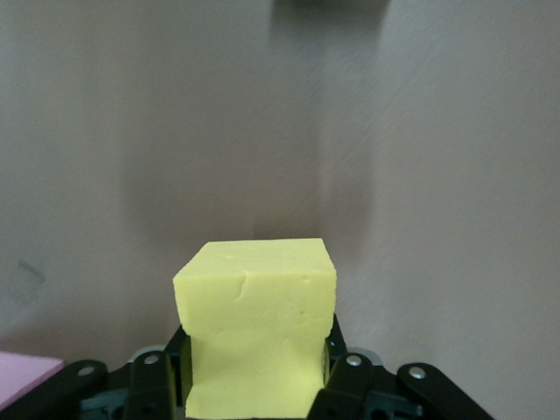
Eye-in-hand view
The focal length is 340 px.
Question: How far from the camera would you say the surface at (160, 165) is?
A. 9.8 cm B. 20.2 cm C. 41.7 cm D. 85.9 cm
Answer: B

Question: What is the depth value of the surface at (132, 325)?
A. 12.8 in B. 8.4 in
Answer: B

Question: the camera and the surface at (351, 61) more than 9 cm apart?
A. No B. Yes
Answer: B

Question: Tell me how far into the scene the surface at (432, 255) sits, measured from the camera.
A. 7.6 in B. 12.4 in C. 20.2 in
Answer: A

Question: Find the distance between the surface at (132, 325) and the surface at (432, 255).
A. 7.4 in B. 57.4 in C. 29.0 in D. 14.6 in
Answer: A

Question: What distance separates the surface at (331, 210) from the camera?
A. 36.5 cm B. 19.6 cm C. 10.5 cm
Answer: B

